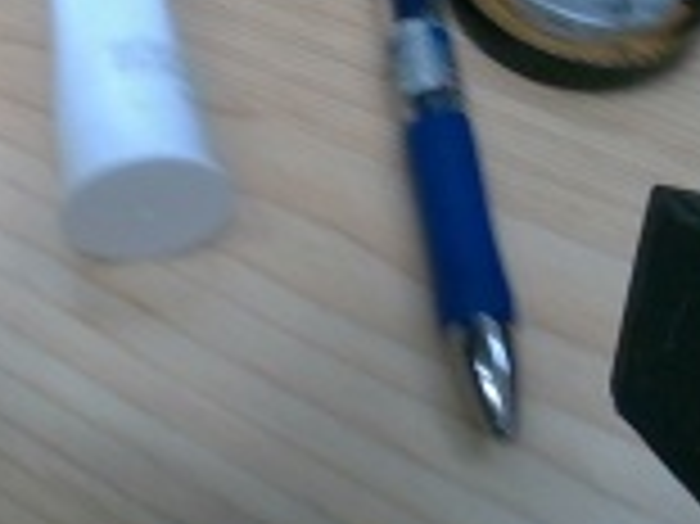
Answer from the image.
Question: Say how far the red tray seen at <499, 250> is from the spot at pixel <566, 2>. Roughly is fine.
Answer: This image doesn't seem to have a red tray in it.

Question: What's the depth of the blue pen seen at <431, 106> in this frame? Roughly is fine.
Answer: 17 cm

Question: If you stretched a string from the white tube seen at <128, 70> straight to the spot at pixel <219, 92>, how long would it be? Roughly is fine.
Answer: 3 cm

